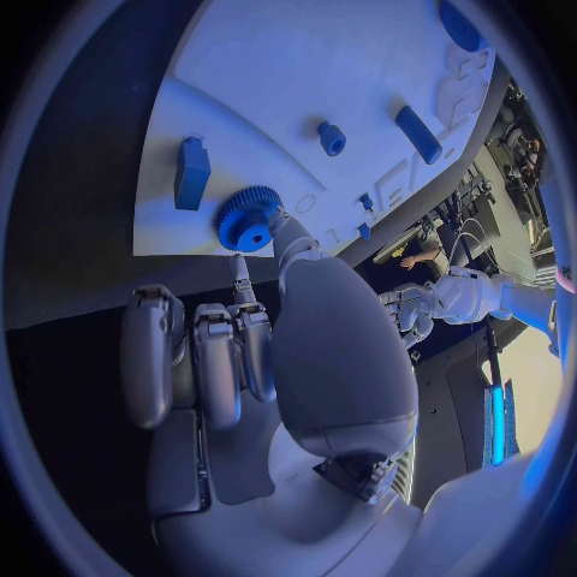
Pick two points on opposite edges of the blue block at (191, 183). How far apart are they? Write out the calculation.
Real size ≈ 3.2 cm
Opposite edges: (187, 211), (198, 138)
Apparent size = √((198 - 187)² + (211 - 138)²) = 74 px
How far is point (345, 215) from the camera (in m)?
0.224
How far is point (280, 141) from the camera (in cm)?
7.5
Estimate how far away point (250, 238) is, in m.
0.131
